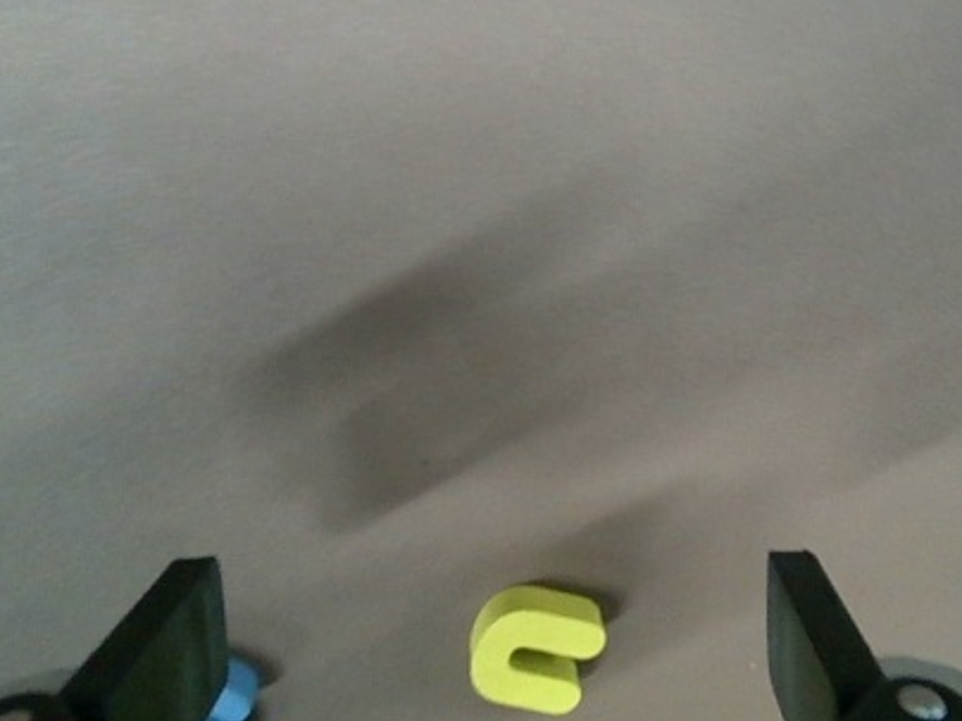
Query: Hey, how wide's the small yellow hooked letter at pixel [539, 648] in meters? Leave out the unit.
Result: 0.024
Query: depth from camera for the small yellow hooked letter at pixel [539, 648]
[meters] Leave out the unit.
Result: 0.180
